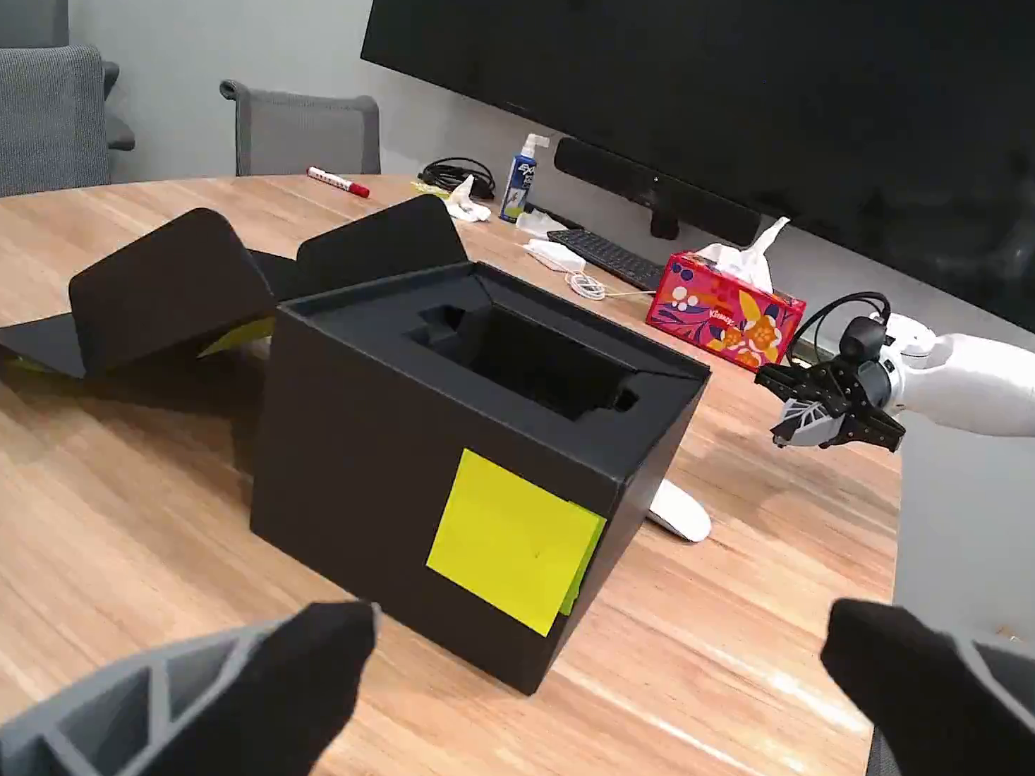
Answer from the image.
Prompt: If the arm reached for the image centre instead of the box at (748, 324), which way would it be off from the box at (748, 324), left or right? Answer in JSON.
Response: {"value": "left"}

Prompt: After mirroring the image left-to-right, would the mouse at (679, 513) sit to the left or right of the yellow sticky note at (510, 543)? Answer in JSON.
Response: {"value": "left"}

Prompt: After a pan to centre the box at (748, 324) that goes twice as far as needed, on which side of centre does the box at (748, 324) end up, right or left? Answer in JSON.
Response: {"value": "left"}

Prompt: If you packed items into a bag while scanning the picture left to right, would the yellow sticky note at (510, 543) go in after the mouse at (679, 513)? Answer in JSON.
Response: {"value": "no"}

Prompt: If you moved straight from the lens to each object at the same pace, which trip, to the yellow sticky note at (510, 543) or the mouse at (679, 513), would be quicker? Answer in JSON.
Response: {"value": "the yellow sticky note"}

